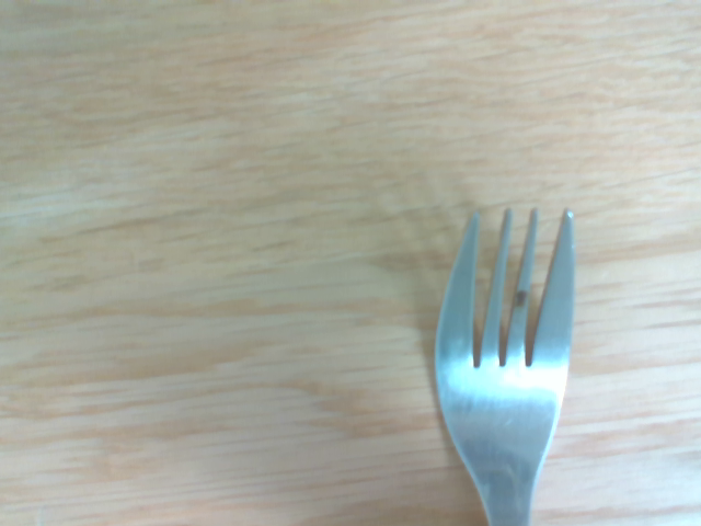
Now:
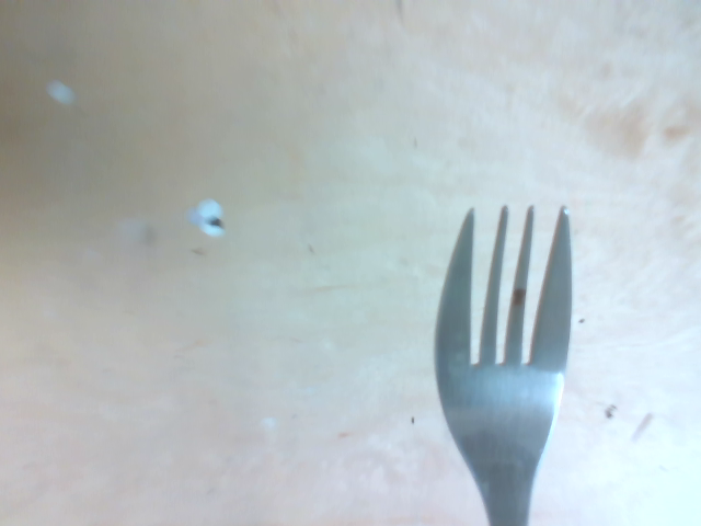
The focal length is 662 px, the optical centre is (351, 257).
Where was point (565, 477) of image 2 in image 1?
out of view
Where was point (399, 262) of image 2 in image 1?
out of view
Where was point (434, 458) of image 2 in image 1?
out of view
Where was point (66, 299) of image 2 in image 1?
out of view
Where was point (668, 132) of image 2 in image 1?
out of view
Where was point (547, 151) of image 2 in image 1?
out of view
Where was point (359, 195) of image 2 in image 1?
out of view
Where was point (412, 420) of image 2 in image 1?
out of view
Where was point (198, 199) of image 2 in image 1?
out of view
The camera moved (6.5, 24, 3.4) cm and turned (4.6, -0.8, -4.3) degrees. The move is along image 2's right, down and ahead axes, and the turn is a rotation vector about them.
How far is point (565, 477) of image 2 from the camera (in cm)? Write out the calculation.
Match in image 1: out of view, so can't triangulate
Estimated depth ≈ 28.7 cm
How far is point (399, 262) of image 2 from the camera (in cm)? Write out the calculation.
Match in image 1: out of view, so can't triangulate
Estimated depth ≈ 29.2 cm
